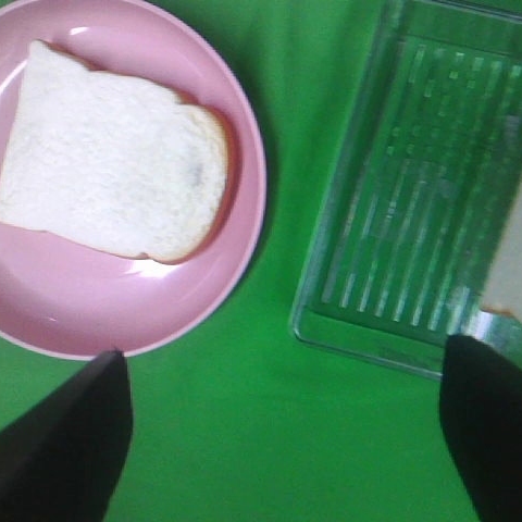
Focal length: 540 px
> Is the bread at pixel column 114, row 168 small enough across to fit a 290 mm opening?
Yes.
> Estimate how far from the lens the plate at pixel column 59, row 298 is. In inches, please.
13.8
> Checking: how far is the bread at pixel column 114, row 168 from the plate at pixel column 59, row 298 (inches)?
3.9
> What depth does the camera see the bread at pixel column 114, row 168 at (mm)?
316
